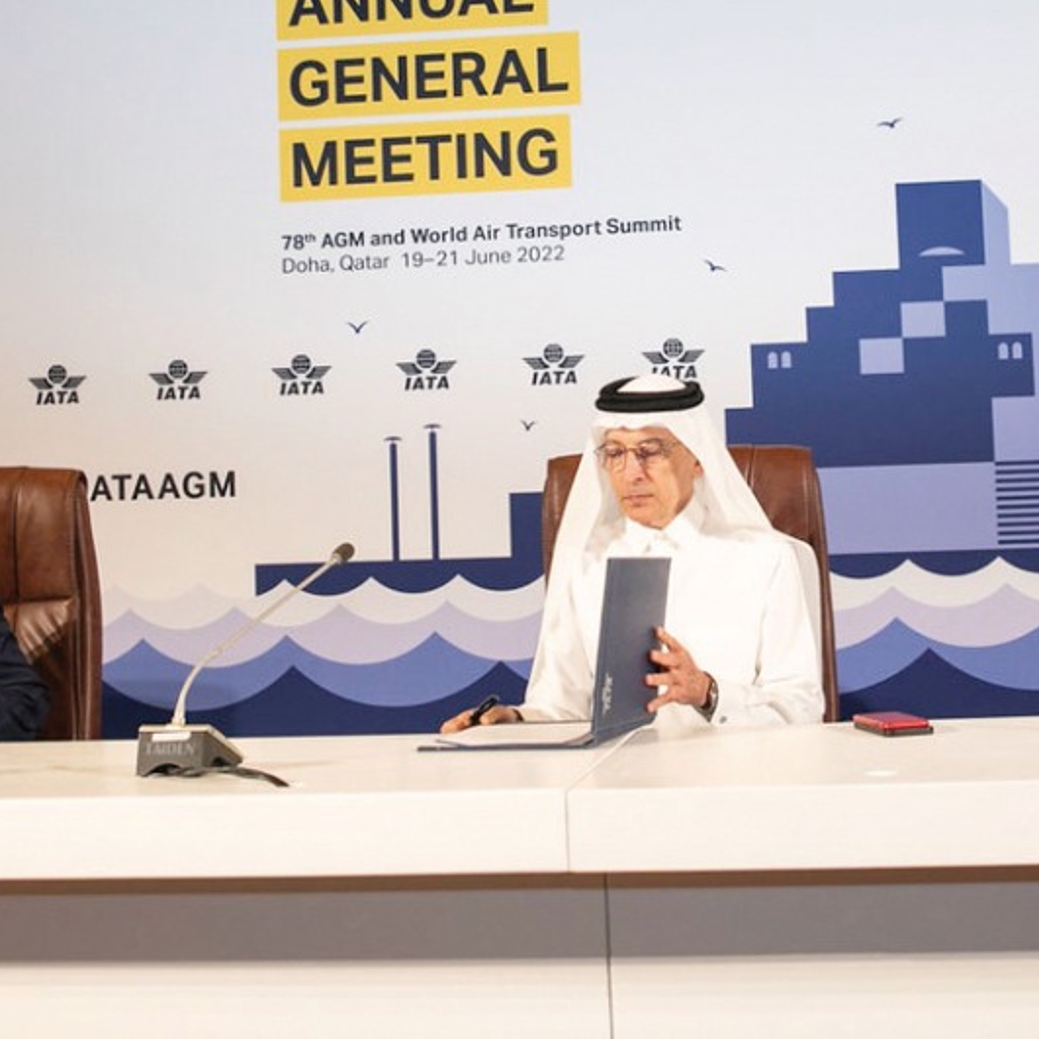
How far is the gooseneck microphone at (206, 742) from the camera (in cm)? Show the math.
Edges: (343, 543), (273, 786)
Real size across the line of sight ≈ 29.5 cm
Size in the image = √((343 − 273)² + (786 − 543)²) = 253 px
Focal length ≈ 1780 px
Distance = focal length × real size ÷ size in the image = 1780 × 29.5 ÷ 253 = 207.5 cm
